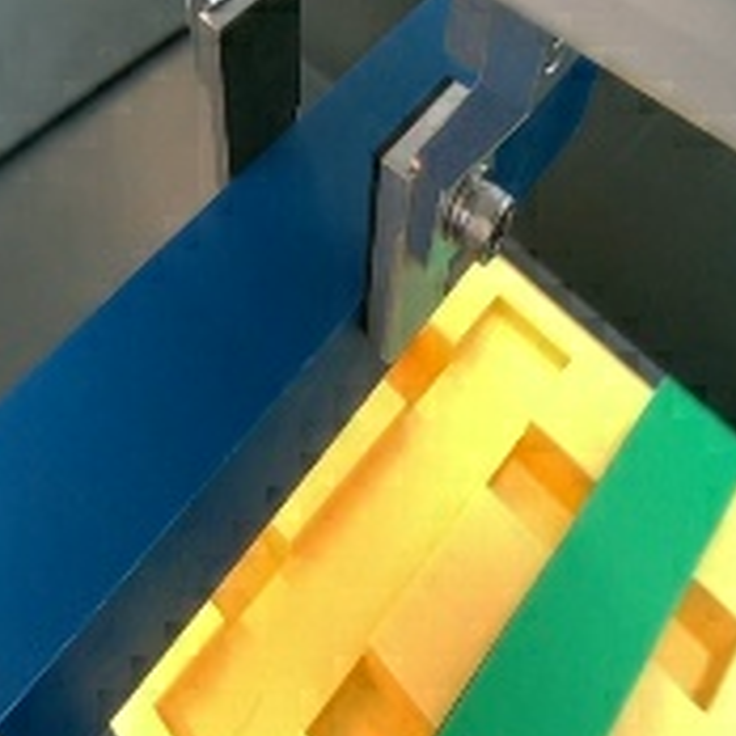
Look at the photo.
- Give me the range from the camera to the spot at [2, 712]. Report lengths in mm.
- approx. 96 millimeters
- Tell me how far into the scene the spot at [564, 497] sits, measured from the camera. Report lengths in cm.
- approx. 29.3 centimeters
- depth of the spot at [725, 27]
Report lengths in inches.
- approx. 2.5 inches
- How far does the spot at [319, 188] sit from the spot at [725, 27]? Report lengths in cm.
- approx. 10.0 centimeters
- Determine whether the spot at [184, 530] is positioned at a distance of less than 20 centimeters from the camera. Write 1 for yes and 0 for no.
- 1
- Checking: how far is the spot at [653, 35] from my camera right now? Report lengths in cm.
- approx. 6.9 centimeters
